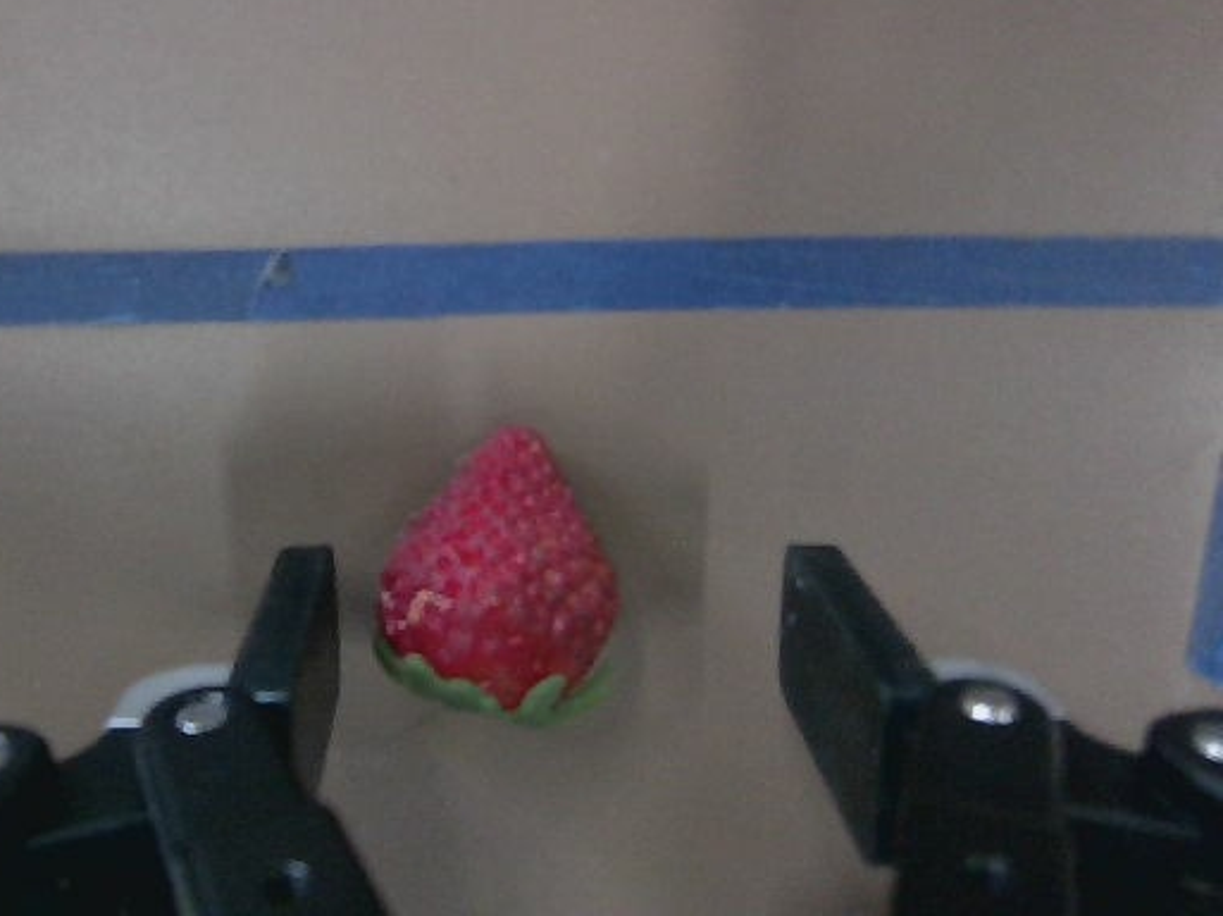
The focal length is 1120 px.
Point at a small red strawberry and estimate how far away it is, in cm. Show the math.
Pixel: (499, 592)
Edge pixels: (462, 707), (547, 449)
Size in the image = sqrt((547 - 462)**2 + (707 - 449)**2) = 272 px
True size ~ 3.4 cm
Depth = focal length * true size / size in the image = 1120 * 3.4 / 272 = 14.0 cm
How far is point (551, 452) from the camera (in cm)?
15.5
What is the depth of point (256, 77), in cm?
14.1
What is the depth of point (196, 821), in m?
0.086
